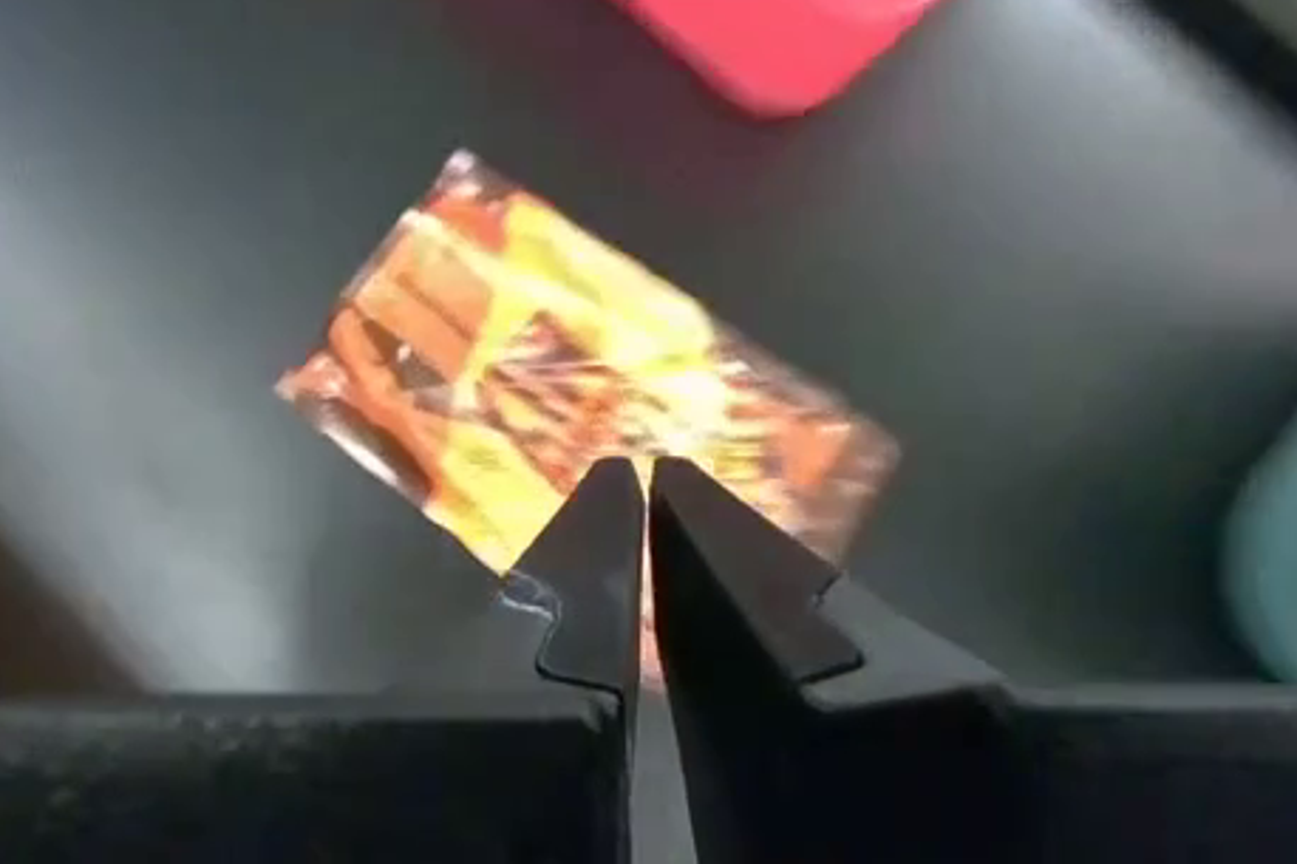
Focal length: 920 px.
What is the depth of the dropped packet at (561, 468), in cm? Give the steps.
Physical size ≈ 8.3 cm
Edges: (494, 568), (681, 291)
Apparent size = √((681 - 494)² + (568 - 291)²) = 334 px
Depth = focal length × physical size / apparent size = 920 × 8.3 / 334 = 22.9 cm
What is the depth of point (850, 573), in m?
0.226
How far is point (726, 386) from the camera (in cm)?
23.2
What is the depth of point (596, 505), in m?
0.090
